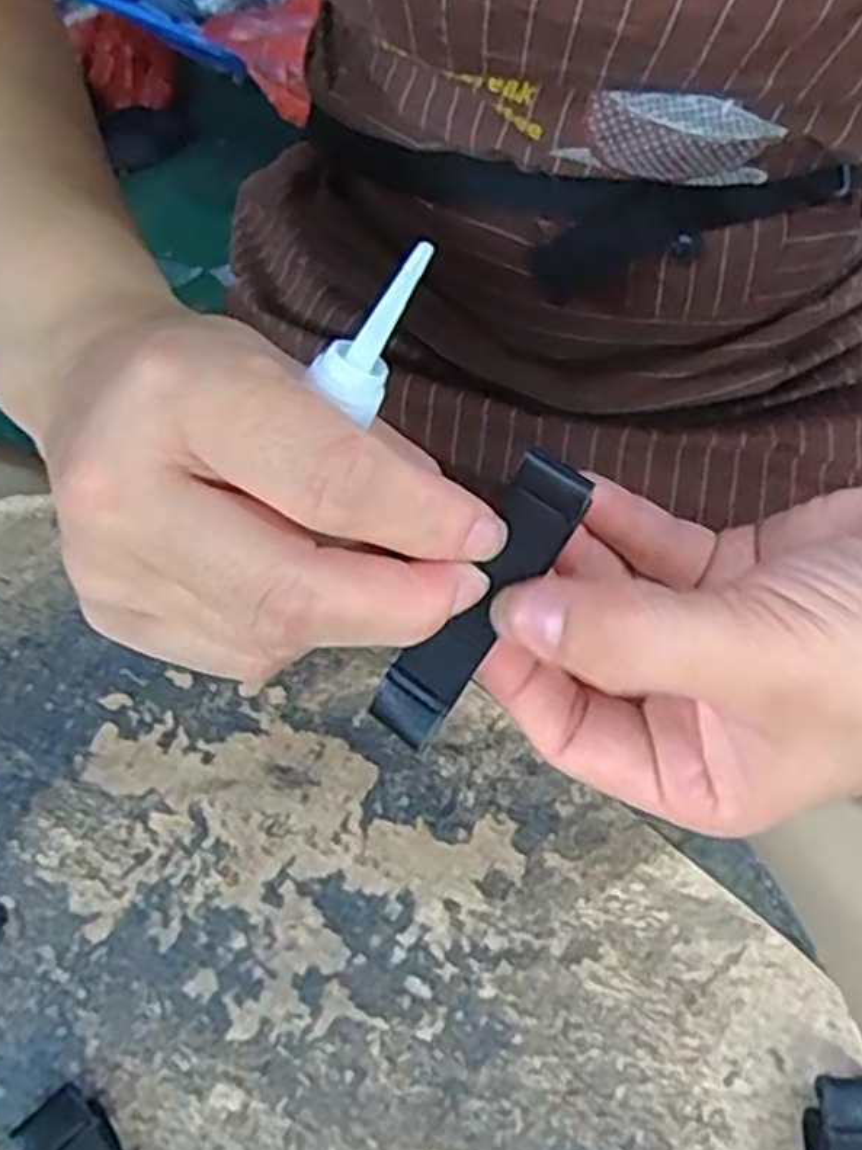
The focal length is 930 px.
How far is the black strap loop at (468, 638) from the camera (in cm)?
19.6
